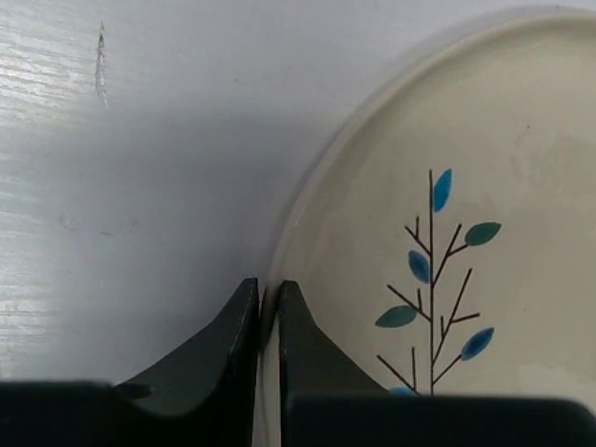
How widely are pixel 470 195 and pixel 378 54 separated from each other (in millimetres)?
51

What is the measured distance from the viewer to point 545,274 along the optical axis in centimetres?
17.9

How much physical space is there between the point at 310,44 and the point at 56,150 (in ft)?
0.237

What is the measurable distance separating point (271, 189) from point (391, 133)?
38 millimetres

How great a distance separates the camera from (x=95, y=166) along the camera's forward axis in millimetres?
134

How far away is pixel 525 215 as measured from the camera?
172mm

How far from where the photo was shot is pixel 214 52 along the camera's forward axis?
140mm

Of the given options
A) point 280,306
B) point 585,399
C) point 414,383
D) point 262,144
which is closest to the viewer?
point 280,306

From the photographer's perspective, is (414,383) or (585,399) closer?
(414,383)

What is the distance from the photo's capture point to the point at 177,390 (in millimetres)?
75

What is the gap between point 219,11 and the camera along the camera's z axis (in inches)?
5.47

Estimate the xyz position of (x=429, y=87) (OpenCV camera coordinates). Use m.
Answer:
(0.038, -0.039, 0.155)

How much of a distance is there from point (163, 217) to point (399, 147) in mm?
69

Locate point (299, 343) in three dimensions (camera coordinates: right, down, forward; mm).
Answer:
(0, 22, 97)

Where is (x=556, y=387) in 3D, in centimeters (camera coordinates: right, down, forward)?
(9.2, 5.8, 19.0)

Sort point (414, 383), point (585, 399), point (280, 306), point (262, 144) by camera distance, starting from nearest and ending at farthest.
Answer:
point (280, 306) < point (262, 144) < point (414, 383) < point (585, 399)

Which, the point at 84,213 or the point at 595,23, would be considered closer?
the point at 84,213

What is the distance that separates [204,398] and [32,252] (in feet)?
0.278

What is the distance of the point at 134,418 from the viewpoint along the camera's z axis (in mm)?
39

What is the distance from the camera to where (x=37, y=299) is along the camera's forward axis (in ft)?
0.441

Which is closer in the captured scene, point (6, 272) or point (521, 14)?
point (6, 272)

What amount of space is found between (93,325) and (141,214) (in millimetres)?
32

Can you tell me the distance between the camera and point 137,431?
0.129 ft
